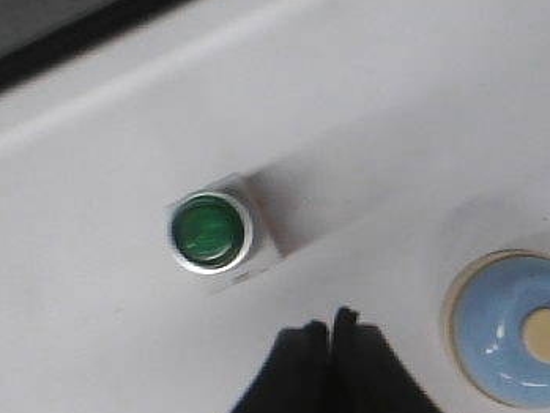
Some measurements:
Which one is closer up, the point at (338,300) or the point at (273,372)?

The point at (273,372)

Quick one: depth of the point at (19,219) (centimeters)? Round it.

About 33 cm

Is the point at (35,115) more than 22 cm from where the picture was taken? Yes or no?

Yes

